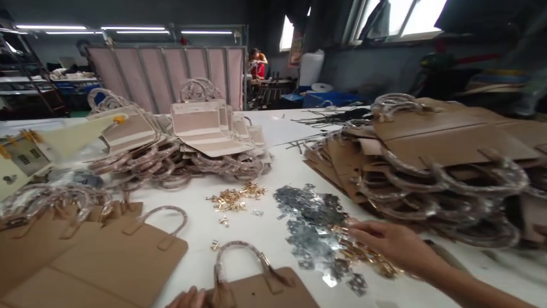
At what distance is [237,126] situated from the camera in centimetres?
90.6

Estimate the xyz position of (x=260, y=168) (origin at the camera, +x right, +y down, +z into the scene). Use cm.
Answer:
(-4.3, 6.3, 63.9)

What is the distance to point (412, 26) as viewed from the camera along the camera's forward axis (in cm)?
265.7

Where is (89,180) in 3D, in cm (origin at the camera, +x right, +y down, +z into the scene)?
(-57.3, 11.1, 54.2)

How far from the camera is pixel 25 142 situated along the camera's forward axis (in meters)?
0.56

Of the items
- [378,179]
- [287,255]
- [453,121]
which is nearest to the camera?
[287,255]

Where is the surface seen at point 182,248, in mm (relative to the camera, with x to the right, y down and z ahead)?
(-197, 276, 405)

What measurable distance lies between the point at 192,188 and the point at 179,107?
0.38m

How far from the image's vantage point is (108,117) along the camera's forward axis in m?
0.67

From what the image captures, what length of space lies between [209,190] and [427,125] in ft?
2.24

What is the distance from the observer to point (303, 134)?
118.1 centimetres

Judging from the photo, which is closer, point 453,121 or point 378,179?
point 378,179

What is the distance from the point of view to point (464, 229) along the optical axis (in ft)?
1.69

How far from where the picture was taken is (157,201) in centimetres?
55.0

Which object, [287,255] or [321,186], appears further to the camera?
[321,186]

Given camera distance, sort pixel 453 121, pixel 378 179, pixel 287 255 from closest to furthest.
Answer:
pixel 287 255 → pixel 378 179 → pixel 453 121

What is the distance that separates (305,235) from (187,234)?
0.924ft

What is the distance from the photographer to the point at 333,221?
544 millimetres

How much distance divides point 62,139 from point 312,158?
3.241ft

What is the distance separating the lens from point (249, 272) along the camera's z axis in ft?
1.22

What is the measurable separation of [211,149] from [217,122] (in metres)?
0.22

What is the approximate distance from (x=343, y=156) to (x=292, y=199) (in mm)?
276
